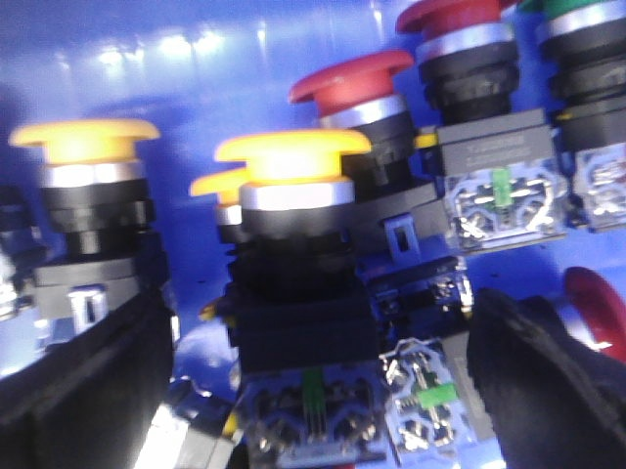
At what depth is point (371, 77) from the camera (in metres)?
0.13

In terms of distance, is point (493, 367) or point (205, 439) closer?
point (493, 367)

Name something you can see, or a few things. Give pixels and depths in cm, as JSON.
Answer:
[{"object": "yellow button", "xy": [285, 157], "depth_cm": 11.1}]

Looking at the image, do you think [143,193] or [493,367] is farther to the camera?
[143,193]

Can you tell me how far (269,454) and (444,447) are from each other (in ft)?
0.20

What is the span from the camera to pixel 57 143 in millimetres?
131

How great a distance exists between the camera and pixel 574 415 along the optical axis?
0.232 feet

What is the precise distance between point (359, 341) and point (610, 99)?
10.5cm

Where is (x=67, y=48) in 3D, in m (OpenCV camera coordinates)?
(-0.084, -0.056, 0.164)

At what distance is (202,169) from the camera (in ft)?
0.54

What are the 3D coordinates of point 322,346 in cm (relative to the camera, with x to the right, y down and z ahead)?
(0.2, 3.1, 11.1)

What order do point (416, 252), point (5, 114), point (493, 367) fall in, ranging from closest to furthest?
1. point (493, 367)
2. point (416, 252)
3. point (5, 114)

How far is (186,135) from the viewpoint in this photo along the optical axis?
164 mm

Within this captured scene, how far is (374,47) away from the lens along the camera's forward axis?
16.7 cm

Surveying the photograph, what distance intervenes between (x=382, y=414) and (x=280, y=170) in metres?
0.06

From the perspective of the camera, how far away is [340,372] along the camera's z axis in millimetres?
112

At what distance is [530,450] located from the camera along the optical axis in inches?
3.32

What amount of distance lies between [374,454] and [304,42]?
128 millimetres
